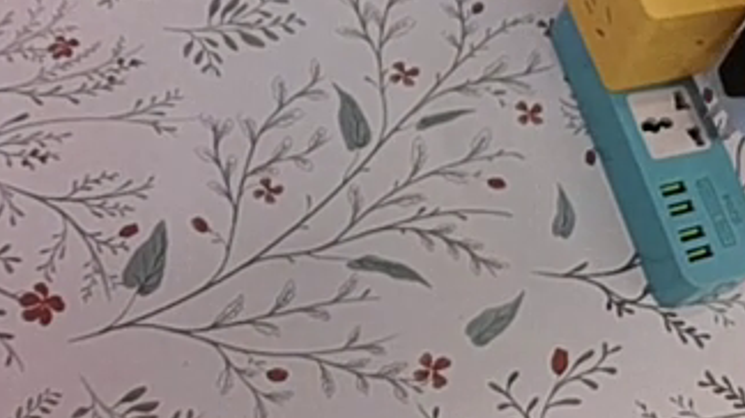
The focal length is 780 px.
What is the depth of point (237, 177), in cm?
32.9
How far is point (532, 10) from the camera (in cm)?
40.5
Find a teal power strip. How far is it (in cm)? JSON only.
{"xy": [697, 235], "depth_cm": 33.0}
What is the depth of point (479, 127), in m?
0.37
